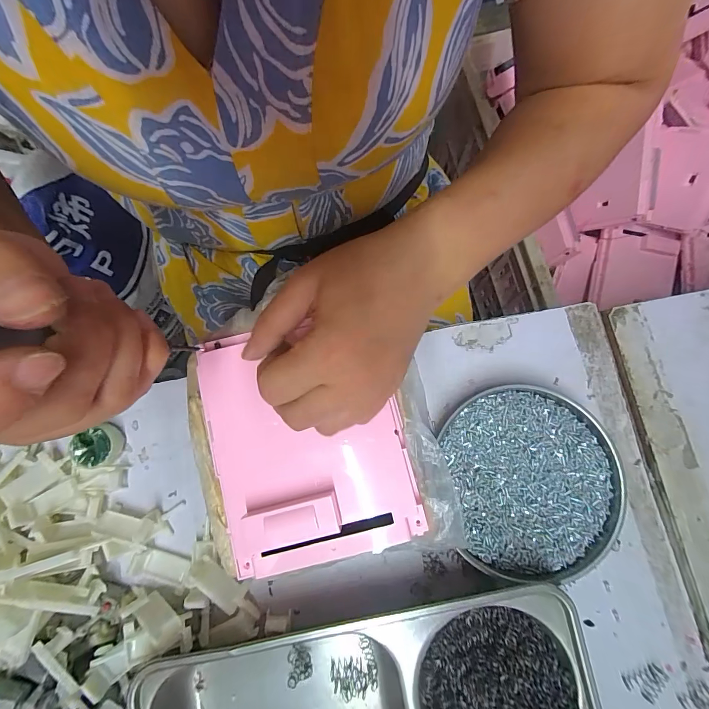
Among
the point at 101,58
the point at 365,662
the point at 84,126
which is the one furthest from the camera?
the point at 365,662

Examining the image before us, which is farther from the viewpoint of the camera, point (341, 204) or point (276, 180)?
point (341, 204)

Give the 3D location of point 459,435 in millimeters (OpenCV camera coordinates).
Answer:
(81, 63, 270)

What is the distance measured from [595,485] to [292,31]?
1.075 feet

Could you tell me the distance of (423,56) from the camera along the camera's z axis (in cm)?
17.1

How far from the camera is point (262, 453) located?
23.3 cm

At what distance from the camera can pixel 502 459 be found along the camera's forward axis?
0.269 meters

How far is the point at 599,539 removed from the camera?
9.81 inches

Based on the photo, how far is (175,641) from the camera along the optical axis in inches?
9.28

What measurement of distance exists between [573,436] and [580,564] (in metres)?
0.088

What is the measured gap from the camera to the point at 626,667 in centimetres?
25.1

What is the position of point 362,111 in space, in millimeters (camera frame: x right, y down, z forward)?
(4, -126, 180)

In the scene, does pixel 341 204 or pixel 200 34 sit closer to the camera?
pixel 200 34

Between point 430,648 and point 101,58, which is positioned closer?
point 101,58

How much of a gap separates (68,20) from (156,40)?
0.029 m

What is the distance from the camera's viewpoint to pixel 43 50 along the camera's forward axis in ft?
0.458

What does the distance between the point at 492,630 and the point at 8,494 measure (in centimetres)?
35.6

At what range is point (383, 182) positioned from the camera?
0.294 meters

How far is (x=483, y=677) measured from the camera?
221 millimetres

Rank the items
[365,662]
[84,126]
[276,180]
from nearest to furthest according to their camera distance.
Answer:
1. [84,126]
2. [276,180]
3. [365,662]

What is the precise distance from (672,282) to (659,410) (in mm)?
440

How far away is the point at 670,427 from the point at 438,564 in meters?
0.210

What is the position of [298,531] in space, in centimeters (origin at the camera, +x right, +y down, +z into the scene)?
(-3.3, 10.5, 20.7)
